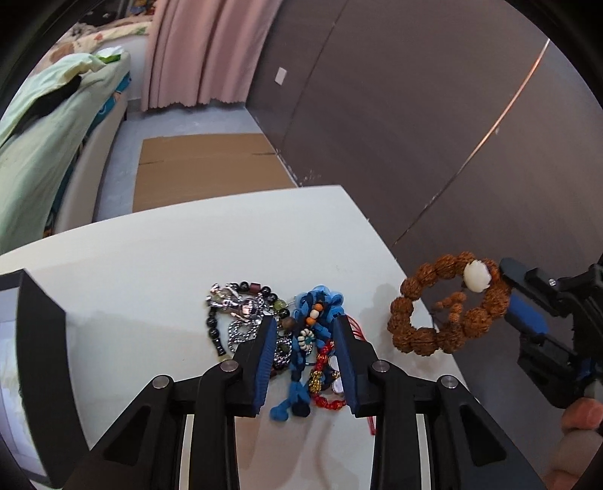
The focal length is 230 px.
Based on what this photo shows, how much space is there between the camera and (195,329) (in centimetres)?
13.6

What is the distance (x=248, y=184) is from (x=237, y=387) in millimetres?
938

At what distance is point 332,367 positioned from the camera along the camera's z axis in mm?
147

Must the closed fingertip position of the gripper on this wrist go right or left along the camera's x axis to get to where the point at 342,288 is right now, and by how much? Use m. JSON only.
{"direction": "right", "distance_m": 0.033}

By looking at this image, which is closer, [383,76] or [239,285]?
[239,285]

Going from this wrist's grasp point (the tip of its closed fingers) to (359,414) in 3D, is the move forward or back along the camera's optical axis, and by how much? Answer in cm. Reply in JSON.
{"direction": "back", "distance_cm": 7.2}

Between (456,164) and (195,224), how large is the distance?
1.785 ft

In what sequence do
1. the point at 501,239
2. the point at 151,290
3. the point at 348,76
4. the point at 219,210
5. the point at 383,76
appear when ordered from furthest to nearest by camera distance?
the point at 348,76 → the point at 383,76 → the point at 501,239 → the point at 219,210 → the point at 151,290

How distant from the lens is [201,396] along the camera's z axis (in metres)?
0.055

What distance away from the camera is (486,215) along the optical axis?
1.268ft

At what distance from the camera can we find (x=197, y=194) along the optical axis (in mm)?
785

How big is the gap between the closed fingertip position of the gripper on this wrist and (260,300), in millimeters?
40

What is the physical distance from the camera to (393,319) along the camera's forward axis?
0.541 feet

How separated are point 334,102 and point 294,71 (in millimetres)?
376

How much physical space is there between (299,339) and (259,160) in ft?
3.449

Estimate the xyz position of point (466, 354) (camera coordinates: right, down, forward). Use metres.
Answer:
(0.429, 0.243, 0.466)

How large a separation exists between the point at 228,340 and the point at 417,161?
23.28 inches

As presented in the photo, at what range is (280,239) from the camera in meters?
0.200

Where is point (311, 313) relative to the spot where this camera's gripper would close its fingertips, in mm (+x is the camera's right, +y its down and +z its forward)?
(5, -2, 13)

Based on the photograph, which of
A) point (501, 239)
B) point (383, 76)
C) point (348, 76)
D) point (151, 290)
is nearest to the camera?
point (151, 290)

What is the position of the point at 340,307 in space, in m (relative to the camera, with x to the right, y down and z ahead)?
(0.027, 0.033, 0.165)

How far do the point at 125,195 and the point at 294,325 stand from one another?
2.932 ft

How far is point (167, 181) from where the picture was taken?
768 mm

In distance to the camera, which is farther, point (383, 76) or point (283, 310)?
point (383, 76)

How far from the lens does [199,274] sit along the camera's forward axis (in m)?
0.158

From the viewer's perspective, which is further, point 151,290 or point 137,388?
point 151,290

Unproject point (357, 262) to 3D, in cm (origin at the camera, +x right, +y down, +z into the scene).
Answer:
(5.1, 0.0, 21.5)
